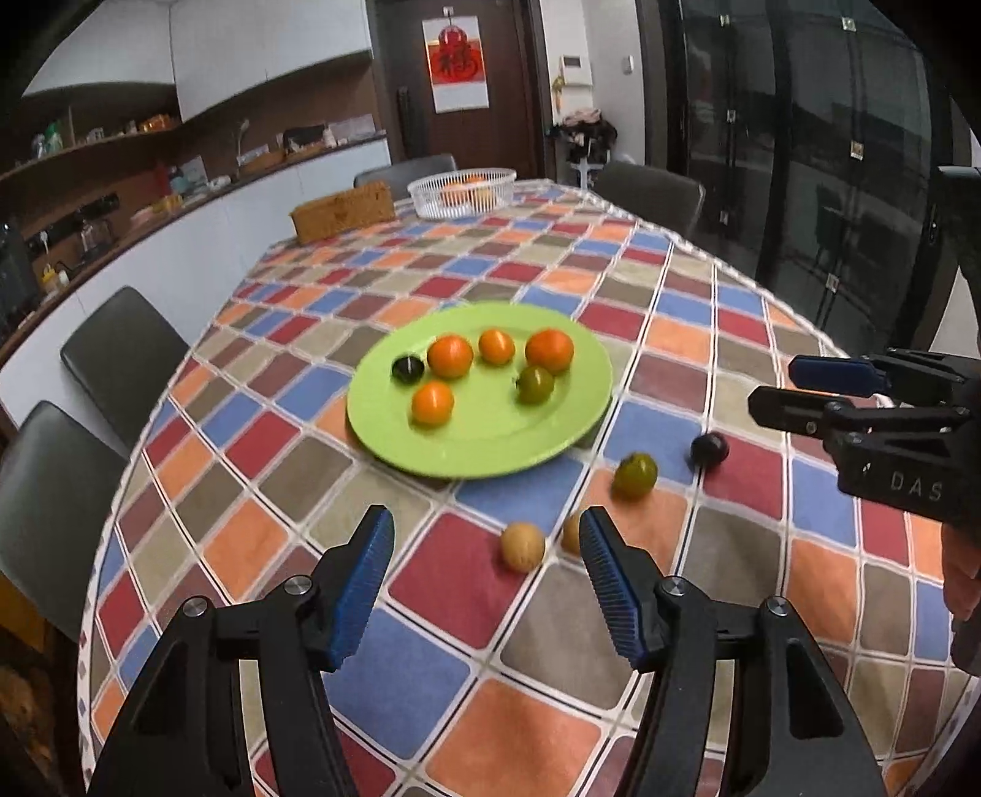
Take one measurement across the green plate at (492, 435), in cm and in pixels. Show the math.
Physical size ~ 21.6 cm
Edge pixels: (348, 416), (611, 365)
Apparent size = sqrt((611 - 348)**2 + (416 - 365)**2) = 268 px
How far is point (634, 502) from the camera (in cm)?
22.6
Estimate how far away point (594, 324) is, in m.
0.379
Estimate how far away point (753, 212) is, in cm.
110.5
